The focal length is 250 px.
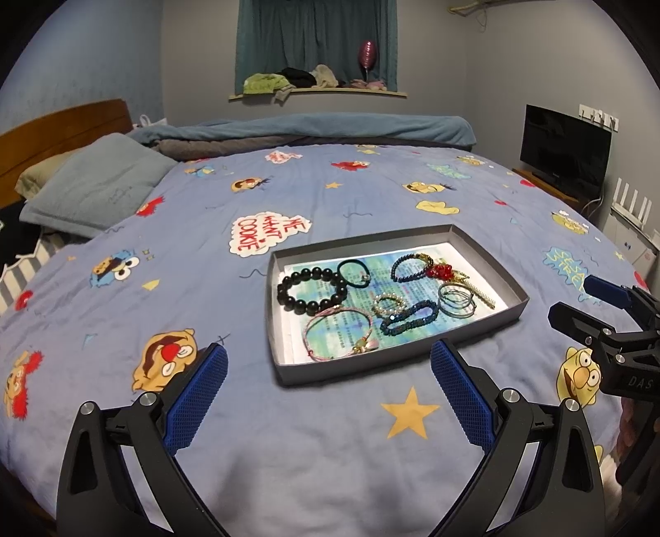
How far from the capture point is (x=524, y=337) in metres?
0.228

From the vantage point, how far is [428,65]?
1.684 meters

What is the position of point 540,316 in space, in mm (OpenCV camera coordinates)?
(281, 58, 248)

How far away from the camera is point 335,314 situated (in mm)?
291

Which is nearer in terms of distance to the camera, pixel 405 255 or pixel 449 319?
pixel 449 319

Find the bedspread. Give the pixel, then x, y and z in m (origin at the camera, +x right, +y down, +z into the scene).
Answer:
(330,454), at (0.000, 0.146, 0.167)

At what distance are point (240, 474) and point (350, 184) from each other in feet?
2.094

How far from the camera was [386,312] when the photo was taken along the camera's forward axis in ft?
0.935

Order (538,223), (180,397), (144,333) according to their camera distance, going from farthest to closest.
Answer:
(538,223)
(144,333)
(180,397)

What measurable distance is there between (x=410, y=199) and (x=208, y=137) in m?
0.989

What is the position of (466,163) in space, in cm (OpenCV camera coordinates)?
(55.7, -44.6, 86.2)

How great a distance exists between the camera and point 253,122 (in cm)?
103.4

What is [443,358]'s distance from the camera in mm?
96

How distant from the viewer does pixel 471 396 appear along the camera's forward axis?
7.0 cm

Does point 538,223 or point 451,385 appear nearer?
point 451,385

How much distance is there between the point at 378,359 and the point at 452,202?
1.560 ft

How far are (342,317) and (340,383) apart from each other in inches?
3.37

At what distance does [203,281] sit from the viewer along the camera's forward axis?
0.339 metres
